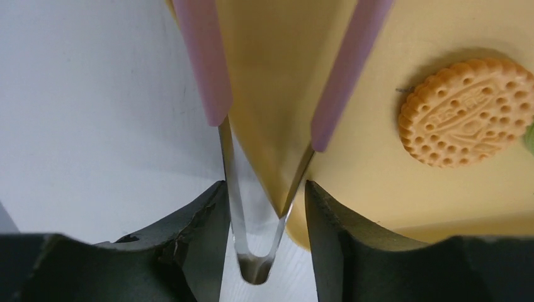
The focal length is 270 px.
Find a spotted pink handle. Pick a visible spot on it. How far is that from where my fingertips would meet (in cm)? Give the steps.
Where the fingertips would meet: at (268, 187), depth ≈ 14.9 cm
Spotted pink handle: at (368, 15), depth ≈ 9.5 cm
Ahead = object depth − fingertip depth = 9.5 − 14.9 = -5.4 cm
Right of the fingertips ≈ 3.5 cm
Down from the fingertips ≈ -6.7 cm
Total distance = √(ahead² + right² + down²) = √((-5.4)² + 3.5² + (-6.7)²) = 9.3 cm
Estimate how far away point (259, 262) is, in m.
0.207
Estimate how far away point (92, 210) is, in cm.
20.0
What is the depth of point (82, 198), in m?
0.192
